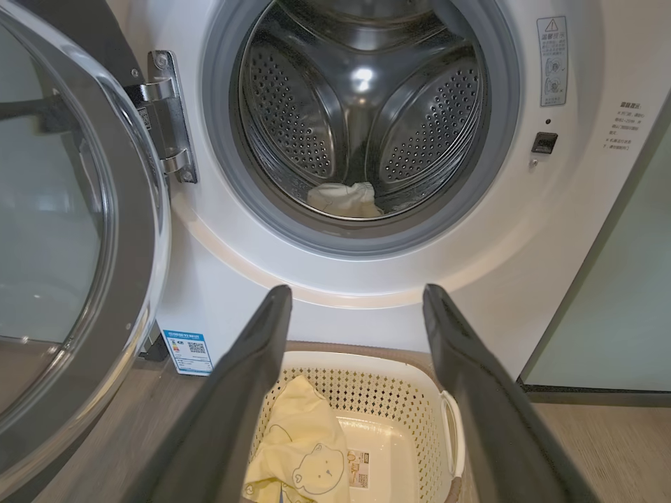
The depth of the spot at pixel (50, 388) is 10.7in.
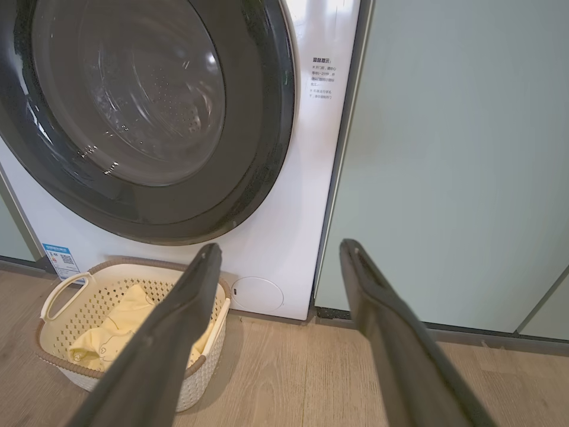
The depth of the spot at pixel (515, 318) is 22.6in.
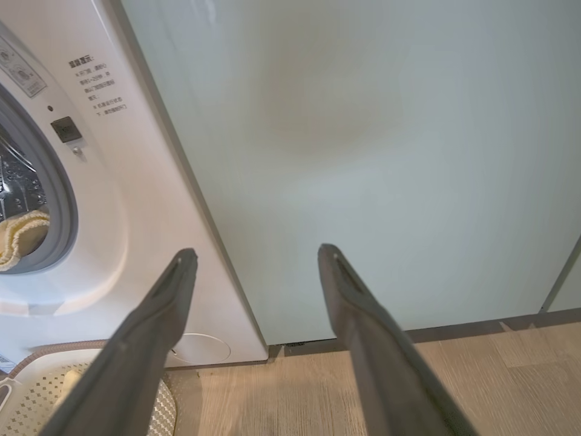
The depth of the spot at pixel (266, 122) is 10.3in.
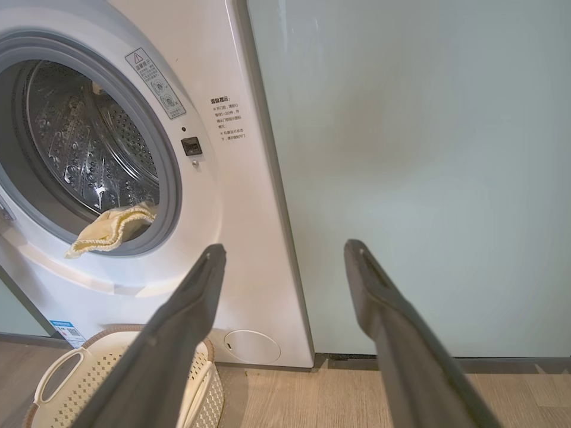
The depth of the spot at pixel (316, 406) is 21.1in.
